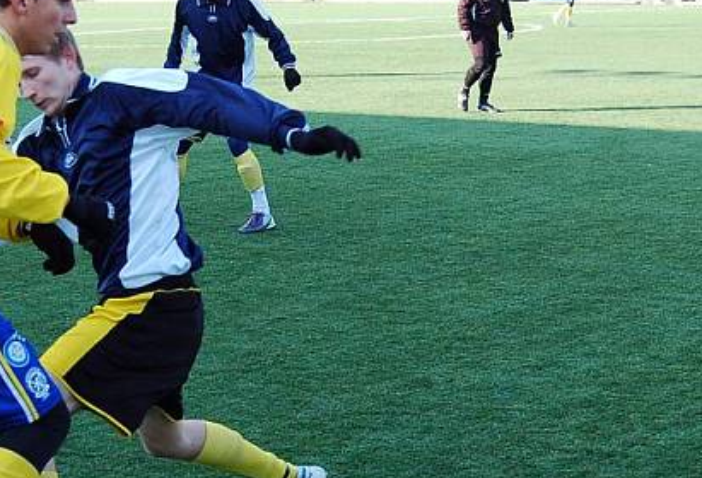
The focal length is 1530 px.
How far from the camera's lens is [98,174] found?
4361mm

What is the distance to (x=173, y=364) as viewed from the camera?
4.44m

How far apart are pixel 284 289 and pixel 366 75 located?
48.4 ft

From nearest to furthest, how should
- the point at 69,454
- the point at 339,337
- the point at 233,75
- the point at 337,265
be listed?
the point at 69,454, the point at 339,337, the point at 337,265, the point at 233,75

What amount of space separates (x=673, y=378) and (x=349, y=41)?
25681mm

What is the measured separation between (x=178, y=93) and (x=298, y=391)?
2.54 metres

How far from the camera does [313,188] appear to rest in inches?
484

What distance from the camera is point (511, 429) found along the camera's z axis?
5.97 meters

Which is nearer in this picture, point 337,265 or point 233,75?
point 337,265

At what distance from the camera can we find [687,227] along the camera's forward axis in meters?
10.1

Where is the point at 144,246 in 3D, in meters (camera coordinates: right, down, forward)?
(-0.59, 0.02, 4.41)

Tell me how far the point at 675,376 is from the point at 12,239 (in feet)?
10.8

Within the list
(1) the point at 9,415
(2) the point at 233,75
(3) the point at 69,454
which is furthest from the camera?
(2) the point at 233,75

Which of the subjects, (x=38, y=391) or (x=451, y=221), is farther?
(x=451, y=221)

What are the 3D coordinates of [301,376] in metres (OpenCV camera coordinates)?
(-0.22, 0.61, 6.77)

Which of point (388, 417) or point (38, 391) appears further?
point (388, 417)

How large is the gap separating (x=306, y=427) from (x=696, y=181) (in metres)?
6.79

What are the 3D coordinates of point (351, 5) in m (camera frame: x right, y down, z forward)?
(0.01, -7.94, 52.75)

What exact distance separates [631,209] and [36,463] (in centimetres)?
742

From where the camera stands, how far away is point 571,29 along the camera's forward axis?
3585 cm

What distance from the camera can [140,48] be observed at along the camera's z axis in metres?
29.0

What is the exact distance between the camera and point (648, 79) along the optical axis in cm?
2198

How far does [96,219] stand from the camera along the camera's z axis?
3.82 metres
